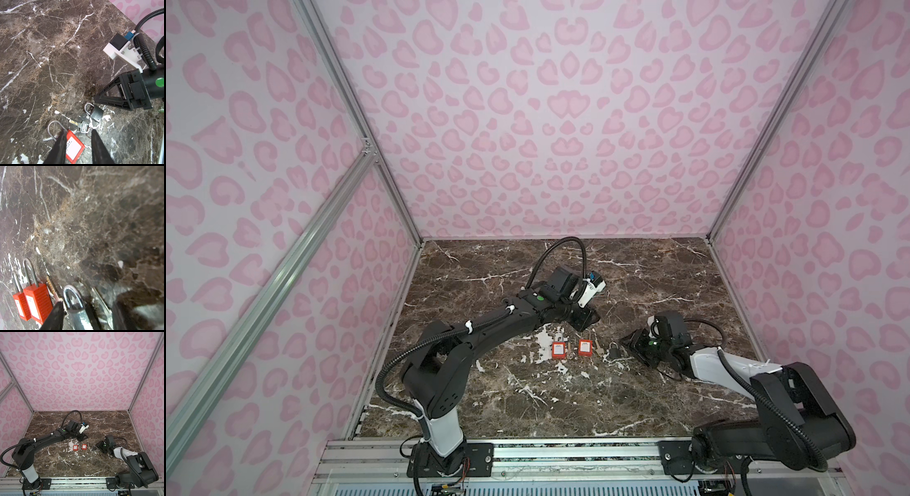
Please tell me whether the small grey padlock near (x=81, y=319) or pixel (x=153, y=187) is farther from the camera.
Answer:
small grey padlock near (x=81, y=319)
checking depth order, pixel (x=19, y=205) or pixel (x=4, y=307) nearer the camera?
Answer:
pixel (x=19, y=205)
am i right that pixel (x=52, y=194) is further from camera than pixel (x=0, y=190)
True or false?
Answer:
false
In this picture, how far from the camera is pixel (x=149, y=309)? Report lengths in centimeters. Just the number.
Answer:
8.0
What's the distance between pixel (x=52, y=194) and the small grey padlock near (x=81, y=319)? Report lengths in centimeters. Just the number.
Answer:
11.4
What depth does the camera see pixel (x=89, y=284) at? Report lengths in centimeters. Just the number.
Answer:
11.5
